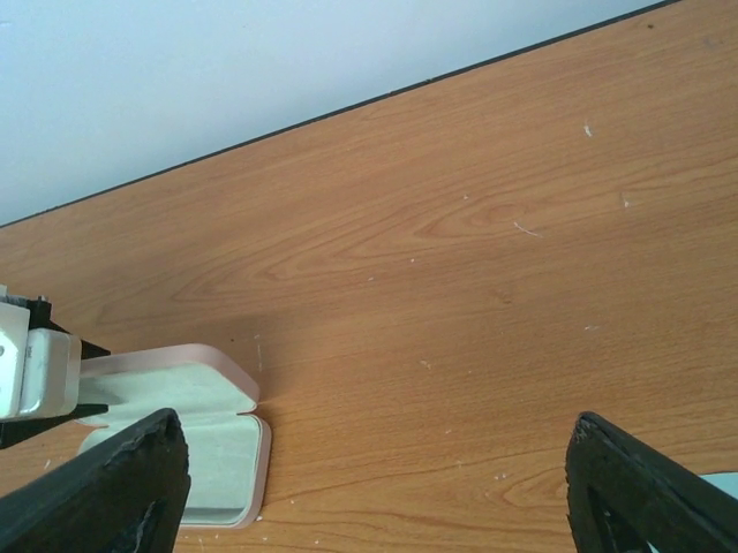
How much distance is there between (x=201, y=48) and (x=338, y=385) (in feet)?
1.24

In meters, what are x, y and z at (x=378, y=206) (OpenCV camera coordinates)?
(0.009, -0.058, 0.392)

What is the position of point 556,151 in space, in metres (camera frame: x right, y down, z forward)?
(0.148, -0.097, 0.355)

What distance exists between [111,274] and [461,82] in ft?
1.36

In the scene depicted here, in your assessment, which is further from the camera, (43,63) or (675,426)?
(43,63)

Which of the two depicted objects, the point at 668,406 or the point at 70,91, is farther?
the point at 70,91

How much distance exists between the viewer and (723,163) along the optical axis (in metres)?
0.30

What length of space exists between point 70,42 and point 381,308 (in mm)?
424

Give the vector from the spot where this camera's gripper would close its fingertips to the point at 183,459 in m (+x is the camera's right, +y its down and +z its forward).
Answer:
(-0.043, 0.009, 0.004)

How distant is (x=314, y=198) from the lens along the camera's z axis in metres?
0.43

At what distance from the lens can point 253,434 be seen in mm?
303

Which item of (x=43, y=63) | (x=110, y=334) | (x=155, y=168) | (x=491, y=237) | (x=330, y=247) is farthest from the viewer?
(x=155, y=168)

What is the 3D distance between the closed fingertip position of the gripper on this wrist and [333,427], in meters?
0.21

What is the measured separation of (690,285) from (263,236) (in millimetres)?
334

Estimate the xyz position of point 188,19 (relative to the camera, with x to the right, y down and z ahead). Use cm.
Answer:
(-17.7, -25.1, 43.8)

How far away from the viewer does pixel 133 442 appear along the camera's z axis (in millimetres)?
78

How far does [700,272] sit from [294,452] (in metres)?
0.28

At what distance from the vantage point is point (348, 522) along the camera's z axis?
0.26 m

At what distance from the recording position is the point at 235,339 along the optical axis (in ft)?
1.21

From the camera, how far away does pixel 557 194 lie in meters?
0.33

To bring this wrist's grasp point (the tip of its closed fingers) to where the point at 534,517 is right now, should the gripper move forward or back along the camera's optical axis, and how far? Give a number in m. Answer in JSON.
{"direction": "forward", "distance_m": 0.134}

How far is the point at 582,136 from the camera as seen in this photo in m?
0.35

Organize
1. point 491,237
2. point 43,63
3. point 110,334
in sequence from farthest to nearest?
point 43,63 > point 110,334 > point 491,237

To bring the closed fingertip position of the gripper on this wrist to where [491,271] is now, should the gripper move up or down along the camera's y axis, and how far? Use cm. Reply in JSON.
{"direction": "up", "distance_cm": 3.5}

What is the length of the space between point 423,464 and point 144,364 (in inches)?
7.02

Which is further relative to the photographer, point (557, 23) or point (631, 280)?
point (557, 23)

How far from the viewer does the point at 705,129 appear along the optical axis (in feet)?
1.04
